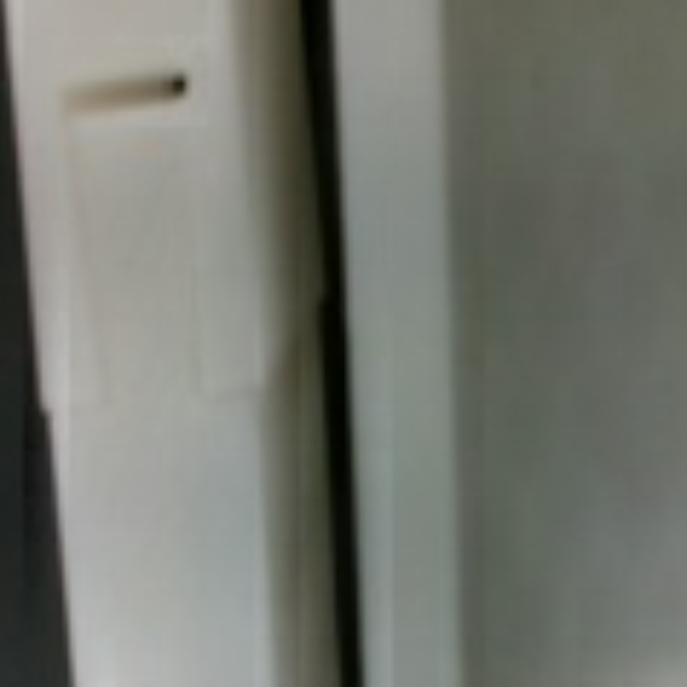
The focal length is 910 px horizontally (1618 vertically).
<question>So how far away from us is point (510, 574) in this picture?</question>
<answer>Roughly 8.2 centimeters</answer>
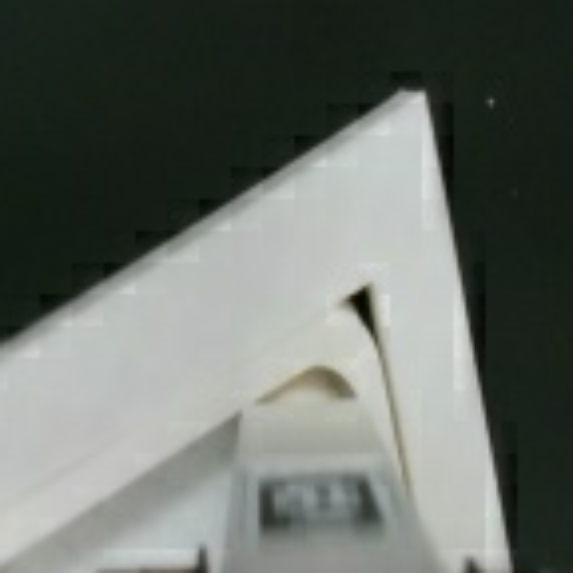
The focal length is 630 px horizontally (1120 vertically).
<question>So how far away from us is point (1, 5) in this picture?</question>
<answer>Roughly 17.4 centimeters</answer>
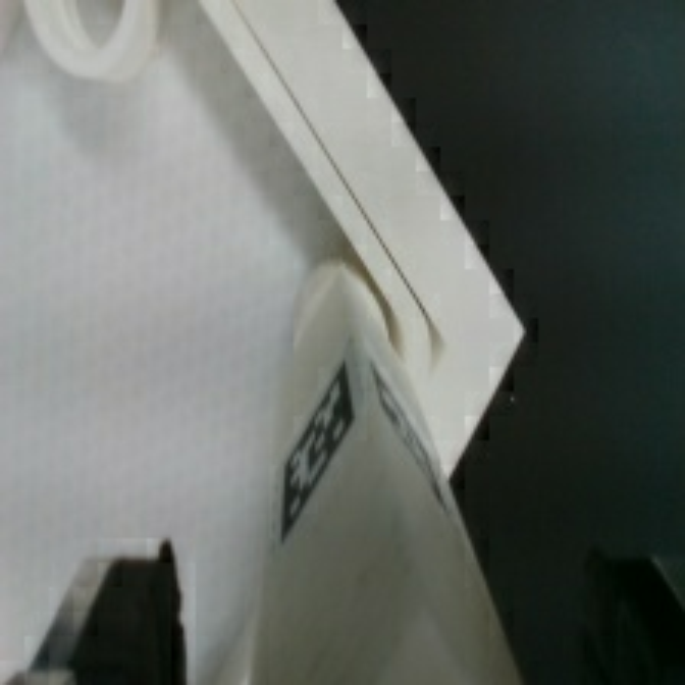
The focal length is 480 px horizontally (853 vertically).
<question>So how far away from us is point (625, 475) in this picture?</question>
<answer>Roughly 21.7 centimeters</answer>
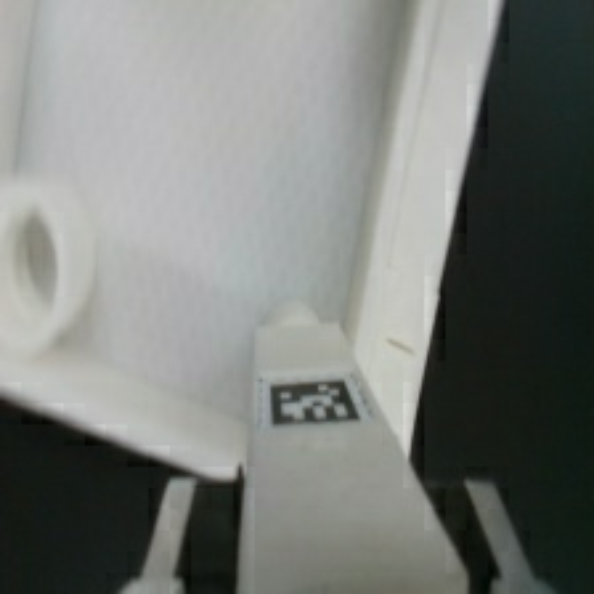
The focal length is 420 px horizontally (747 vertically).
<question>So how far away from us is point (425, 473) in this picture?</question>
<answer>Roughly 19.9 centimeters</answer>
